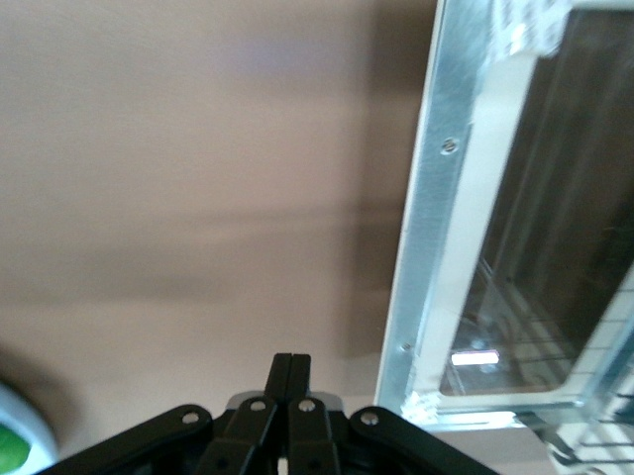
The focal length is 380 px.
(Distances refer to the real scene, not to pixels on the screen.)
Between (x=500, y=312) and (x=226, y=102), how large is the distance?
0.227 meters

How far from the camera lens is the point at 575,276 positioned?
25.9 centimetres

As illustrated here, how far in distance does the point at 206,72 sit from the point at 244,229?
82 millimetres

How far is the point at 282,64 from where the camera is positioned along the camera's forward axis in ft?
0.561

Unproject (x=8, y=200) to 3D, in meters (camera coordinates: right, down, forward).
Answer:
(-0.157, -0.019, 0.190)

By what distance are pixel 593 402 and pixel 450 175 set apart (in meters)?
0.224

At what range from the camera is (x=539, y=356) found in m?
0.295

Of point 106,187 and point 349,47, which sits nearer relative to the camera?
point 349,47

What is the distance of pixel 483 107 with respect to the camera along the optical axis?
0.155 metres

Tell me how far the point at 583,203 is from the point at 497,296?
0.259 feet

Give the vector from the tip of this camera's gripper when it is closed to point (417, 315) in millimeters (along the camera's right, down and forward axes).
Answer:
(63, -10, 57)

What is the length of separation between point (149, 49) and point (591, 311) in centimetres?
32.5

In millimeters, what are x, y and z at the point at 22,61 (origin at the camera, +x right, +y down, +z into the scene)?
(-126, -75, 160)

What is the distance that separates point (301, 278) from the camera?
23.5cm

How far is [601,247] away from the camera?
24.7 centimetres

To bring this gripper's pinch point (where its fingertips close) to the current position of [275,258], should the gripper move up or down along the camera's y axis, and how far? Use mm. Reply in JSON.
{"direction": "up", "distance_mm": 41}

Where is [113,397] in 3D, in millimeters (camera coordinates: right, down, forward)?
(-150, 115, 274)

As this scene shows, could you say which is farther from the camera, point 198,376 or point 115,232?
point 198,376

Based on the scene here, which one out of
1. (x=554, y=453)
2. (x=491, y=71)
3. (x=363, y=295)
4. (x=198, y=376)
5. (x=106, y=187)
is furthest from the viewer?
(x=554, y=453)

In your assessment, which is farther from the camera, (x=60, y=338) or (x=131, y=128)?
(x=60, y=338)

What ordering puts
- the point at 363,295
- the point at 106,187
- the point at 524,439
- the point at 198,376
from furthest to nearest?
the point at 524,439 > the point at 198,376 > the point at 363,295 > the point at 106,187

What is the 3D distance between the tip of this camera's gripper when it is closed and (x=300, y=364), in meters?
0.020

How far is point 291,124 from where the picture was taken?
0.185 metres

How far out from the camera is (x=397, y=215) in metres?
0.219

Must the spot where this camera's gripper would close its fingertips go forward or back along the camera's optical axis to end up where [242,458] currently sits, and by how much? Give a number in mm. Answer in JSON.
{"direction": "back", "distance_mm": 77}

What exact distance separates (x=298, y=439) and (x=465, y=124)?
0.133m

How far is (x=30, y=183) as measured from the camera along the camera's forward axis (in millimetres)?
187
